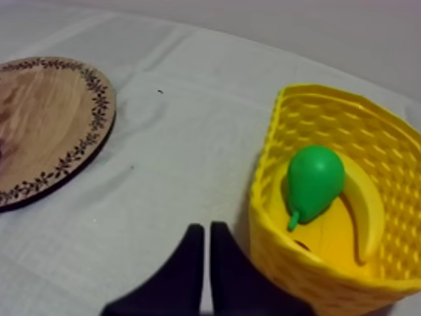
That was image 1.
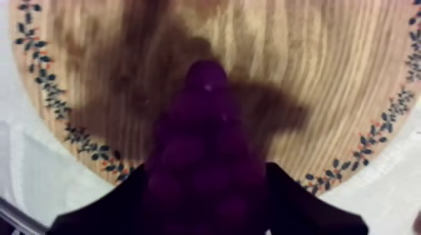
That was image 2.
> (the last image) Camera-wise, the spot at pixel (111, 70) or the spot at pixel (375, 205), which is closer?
The spot at pixel (111, 70)
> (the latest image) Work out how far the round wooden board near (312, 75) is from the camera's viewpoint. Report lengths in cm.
14.2 centimetres
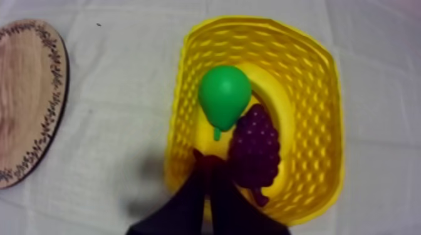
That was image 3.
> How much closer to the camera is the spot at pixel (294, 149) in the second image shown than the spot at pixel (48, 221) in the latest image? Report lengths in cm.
9.6 centimetres
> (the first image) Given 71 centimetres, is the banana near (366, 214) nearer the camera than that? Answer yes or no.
Yes
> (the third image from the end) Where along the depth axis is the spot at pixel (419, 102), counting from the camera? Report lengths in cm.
57.1 centimetres
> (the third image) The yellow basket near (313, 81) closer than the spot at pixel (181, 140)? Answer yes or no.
No
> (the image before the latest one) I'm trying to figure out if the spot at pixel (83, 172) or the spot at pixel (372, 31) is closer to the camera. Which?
The spot at pixel (372, 31)
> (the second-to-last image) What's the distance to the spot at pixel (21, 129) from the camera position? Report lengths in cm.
16.0 centimetres
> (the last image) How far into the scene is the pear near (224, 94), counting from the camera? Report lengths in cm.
27.5 centimetres
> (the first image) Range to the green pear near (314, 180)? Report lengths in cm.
30.6 centimetres
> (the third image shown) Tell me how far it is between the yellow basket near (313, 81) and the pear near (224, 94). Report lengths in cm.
11.8 centimetres
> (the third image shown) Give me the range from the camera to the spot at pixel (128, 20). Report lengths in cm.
35.3 centimetres
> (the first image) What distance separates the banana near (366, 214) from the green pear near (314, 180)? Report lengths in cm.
7.4 centimetres
